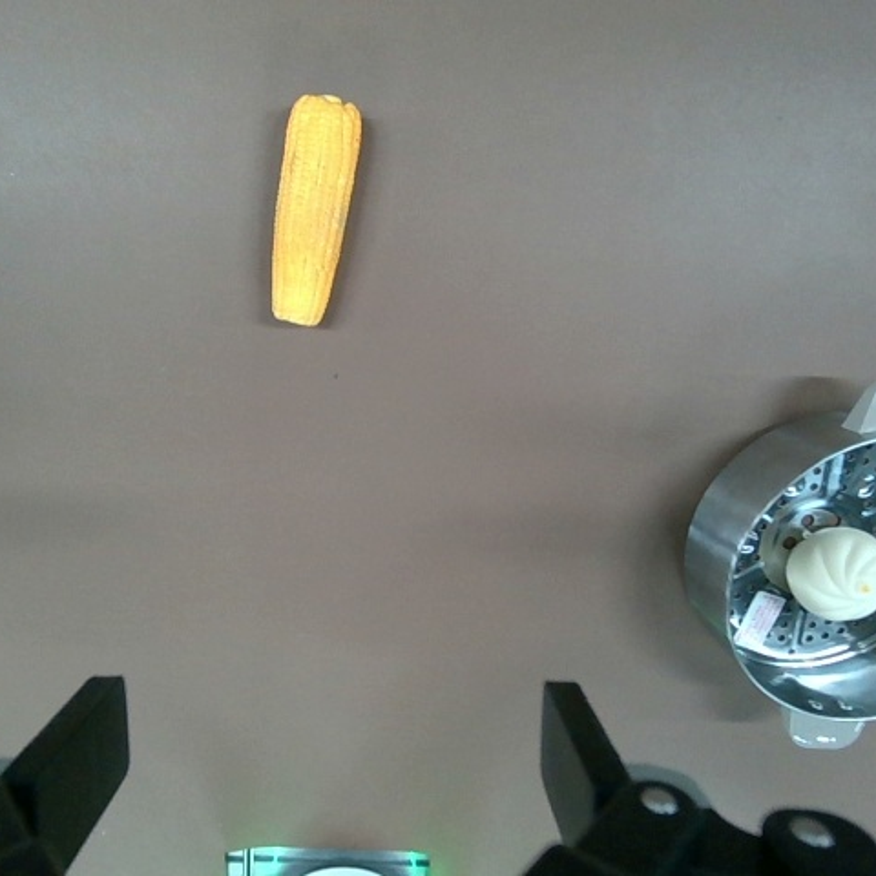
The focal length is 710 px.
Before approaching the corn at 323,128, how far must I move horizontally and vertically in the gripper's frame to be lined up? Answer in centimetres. Left by 2.8 centimetres, up by 22.9 centimetres
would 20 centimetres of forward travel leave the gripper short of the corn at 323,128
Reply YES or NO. YES
